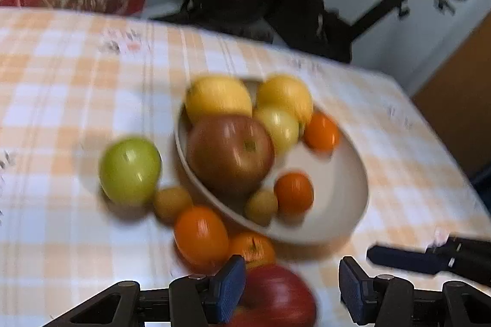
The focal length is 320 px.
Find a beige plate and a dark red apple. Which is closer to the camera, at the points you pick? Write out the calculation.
Beige plate: at (339, 178), depth ≈ 33.3 cm
Dark red apple: at (229, 151), depth ≈ 20.8 cm
Compare the depths: 20.8 < 33.3
Closer: dark red apple
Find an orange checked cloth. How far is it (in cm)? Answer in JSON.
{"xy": [48, 87], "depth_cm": 22.2}
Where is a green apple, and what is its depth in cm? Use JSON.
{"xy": [131, 162], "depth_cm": 18.6}
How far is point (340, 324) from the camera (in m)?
0.237
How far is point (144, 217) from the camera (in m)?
0.210
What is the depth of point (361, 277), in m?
0.117
